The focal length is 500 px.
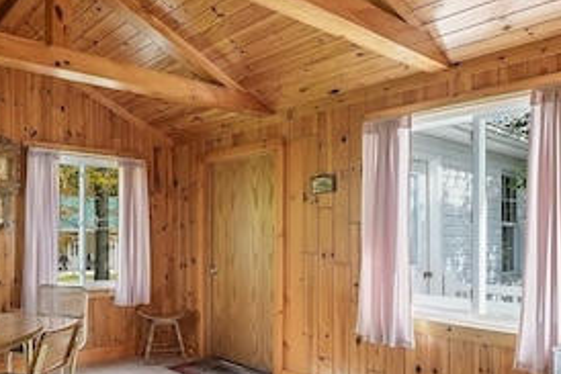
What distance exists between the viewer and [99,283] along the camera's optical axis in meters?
4.94

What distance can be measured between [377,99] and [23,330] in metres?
2.95

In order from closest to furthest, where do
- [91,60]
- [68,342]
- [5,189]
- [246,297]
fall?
[68,342], [91,60], [5,189], [246,297]

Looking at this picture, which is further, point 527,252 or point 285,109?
point 285,109

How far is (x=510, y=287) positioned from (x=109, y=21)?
353cm

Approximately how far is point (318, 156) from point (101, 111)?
2269mm

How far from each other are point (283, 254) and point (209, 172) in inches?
54.6

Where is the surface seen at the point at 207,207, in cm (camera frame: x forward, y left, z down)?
(541, 83, 23)

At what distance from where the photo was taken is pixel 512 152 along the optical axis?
4.99 metres

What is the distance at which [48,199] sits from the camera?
4270 mm

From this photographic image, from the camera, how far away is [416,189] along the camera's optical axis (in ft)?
15.0

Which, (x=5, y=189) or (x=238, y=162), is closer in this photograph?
(x=5, y=189)

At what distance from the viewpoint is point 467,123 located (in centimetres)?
422

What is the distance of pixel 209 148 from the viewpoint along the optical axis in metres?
5.30

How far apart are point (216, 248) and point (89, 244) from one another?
136 cm

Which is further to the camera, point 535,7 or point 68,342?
point 535,7

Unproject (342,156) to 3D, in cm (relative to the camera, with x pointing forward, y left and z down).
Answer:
(424, -40, -22)

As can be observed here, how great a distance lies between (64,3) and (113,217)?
254 cm

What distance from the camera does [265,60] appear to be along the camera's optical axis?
160 inches

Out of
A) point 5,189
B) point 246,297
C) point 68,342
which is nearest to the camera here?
point 68,342

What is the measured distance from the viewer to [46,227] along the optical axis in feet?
13.8

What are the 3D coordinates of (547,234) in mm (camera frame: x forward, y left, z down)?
(3223, -1345, 284)

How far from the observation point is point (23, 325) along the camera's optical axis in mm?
2637
